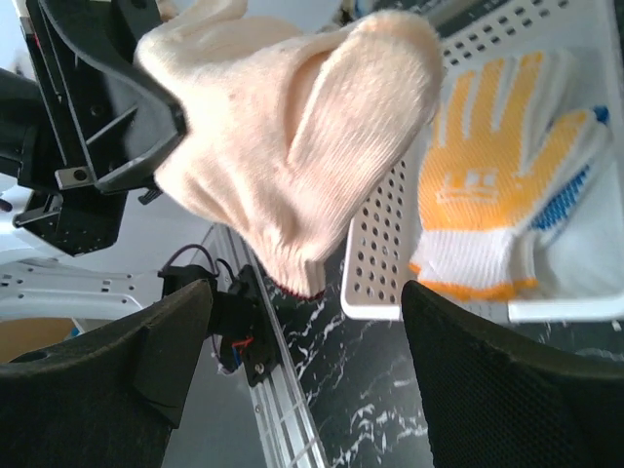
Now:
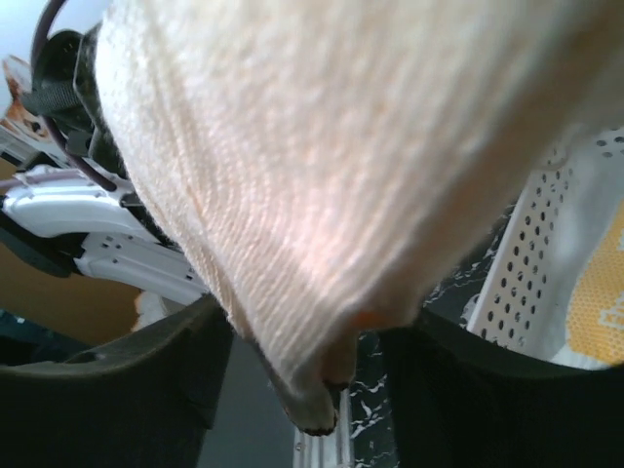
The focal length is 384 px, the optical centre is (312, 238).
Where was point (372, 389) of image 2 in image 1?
[304, 333]
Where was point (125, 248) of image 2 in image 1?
[27, 280]
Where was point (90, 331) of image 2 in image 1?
hidden
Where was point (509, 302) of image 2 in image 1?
[378, 213]
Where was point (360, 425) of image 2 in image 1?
[302, 366]
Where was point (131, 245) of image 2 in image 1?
[32, 276]
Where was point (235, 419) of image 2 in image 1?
[197, 417]
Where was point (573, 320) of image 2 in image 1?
[422, 208]
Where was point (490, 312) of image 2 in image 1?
[365, 224]
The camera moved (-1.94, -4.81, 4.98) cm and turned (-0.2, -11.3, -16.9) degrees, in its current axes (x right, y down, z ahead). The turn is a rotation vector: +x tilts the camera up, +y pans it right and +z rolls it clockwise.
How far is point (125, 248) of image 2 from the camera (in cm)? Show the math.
In image 1: (27, 280)
Lens distortion: small
Without the rotation = (27, 280) rotated by (0.2, 11.3, 16.9) degrees = (130, 209)
Disparity in y = 209 − 248 = -39 px
Pixels from centre = 209 − 238 = -29 px
Depth = (focal length × move down − pixels from centre × move ahead) ÷ disparity = (384 × (-4.81) − (-29) × 4.98) ÷ (-39) = (-1847.04 − (-144.42)) ÷ (-39) = -1702.62 ÷ (-39) = 43.7 cm
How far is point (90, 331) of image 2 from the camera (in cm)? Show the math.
In image 1: hidden, so can't triangulate
Estimated depth ≈ 133.6 cm
